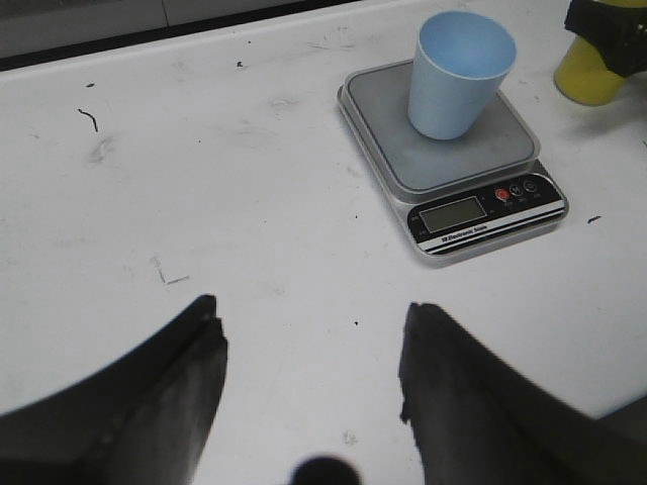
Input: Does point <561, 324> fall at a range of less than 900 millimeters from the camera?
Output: Yes.
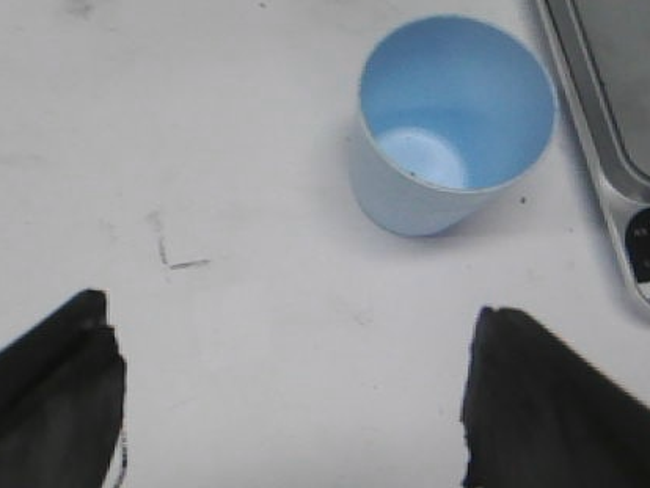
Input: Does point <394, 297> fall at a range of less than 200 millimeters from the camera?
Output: No.
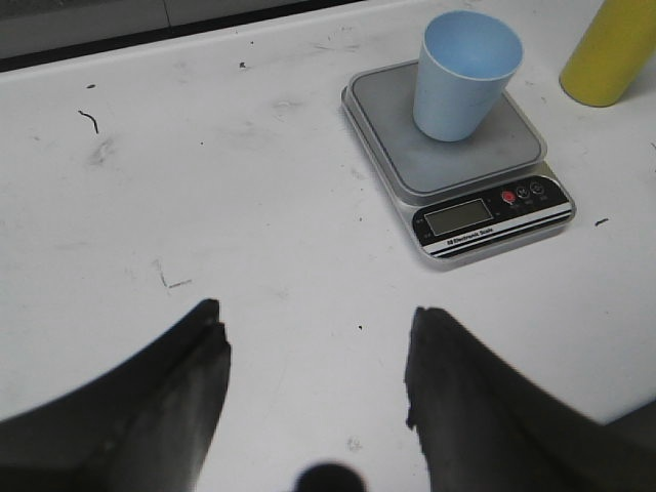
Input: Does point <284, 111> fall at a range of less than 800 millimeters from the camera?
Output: Yes.
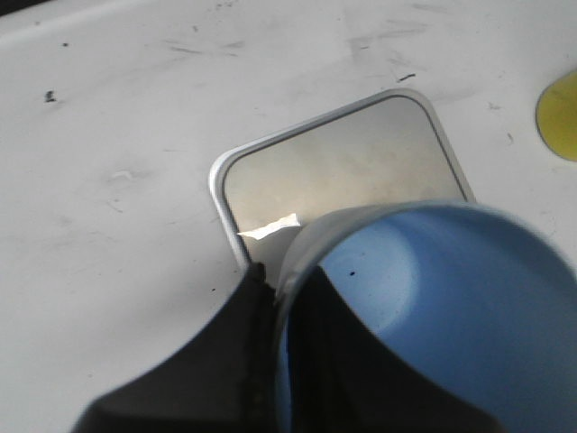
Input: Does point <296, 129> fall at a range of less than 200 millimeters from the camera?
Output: No.
